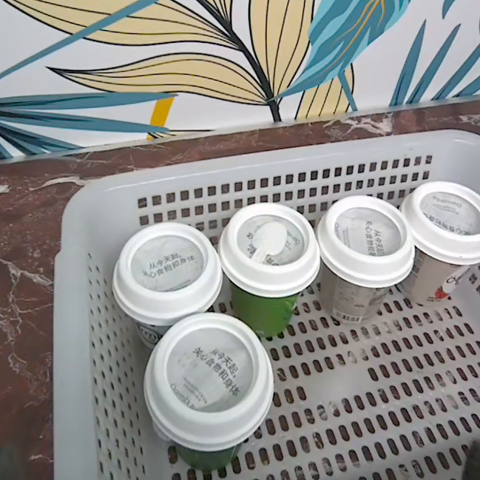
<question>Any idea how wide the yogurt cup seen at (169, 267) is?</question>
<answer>0.069 m</answer>
